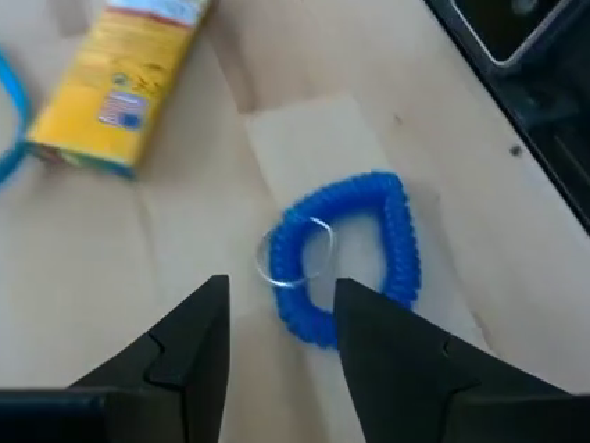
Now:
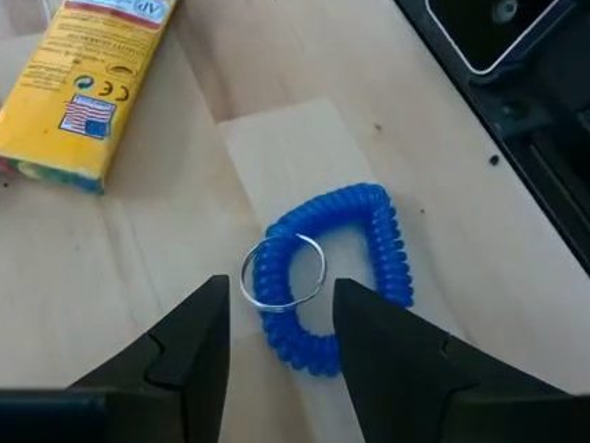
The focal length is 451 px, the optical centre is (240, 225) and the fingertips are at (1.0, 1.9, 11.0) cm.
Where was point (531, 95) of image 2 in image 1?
[555, 85]
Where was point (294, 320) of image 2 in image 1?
[304, 296]
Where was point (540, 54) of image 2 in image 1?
[561, 45]
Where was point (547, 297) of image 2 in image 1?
[565, 288]
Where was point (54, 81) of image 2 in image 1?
[94, 79]
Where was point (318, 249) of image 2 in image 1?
[330, 232]
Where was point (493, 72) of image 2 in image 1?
[514, 64]
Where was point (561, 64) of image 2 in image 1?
[583, 54]
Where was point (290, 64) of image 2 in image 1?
[314, 60]
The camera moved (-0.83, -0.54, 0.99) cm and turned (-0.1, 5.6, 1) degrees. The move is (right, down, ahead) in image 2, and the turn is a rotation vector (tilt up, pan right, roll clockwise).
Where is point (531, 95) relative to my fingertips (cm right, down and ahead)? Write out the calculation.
In image 1: (555, 85)
Lens distortion: small
With the camera's turn undone = (555, 85) rotated by (0.1, -5.6, -1) degrees = (491, 88)
Parallax in x = 491 - 531 = -40 px
Pixels from centre = 491 - 240 = 251 px
Depth = (focal length · move right - pixels from centre · move ahead) / parallax = (451 · (-0.83) - 251 · 0.99) / (-40) = (-374.33 - 248.49) / (-40) = -622.82 / (-40) = 15.6 cm
Right of the camera ≈ 10.2 cm
Down from the camera ≈ -4.6 cm
Offset = (right, down, depth) - fingertips = (10.2, -4.6, 15.6) - (1.0, 1.9, 11.0) = (9.2, -6.5, 4.6) cm
Is that point where the fingertips would close? no
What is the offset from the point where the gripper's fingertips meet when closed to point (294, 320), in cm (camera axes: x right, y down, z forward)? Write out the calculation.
In image 1: (304, 296)
Lens distortion: small
With the camera's turn undone = (304, 296) rotated by (0.1, -5.6, -1) degrees = (261, 294)
Parallax in x = 261 - 294 = -33 px
Pixels from centre = 261 - 240 = 21 px
Depth = (focal length · move right - pixels from centre · move ahead) / parallax = (451 · (-0.83) - 21 · 0.99) / (-33) = (-374.33 - 20.79) / (-33) = -395.12 / (-33) = 12.0 cm
Right of the camera = (x - centre x) · depth / focal length = (294 - 240) · 12.0 / 451 = 1.4 cm
Down from the camera = (y - centre y) · depth / focal length = (320 - 225) · 12.0 / 451 = 2.5 cm
Offset = (right, down, depth) - fingertips = (1.4, 2.5, 12.0) - (1.0, 1.9, 11.0) = (0.4, 0.6, 1.0) cm
Is that point where the fingertips would close? maybe
